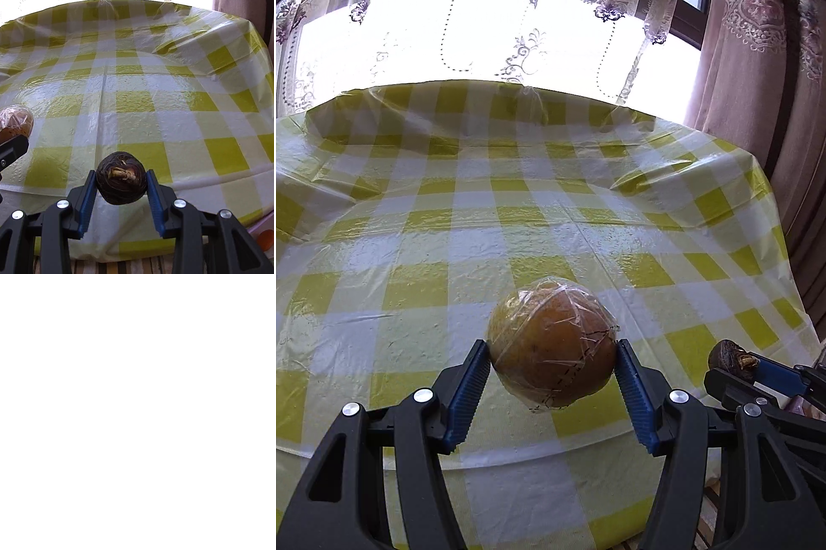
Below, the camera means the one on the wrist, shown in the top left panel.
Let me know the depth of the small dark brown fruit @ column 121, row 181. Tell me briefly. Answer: Approximately 4.1 inches.
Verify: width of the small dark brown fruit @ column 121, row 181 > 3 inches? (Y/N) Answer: N
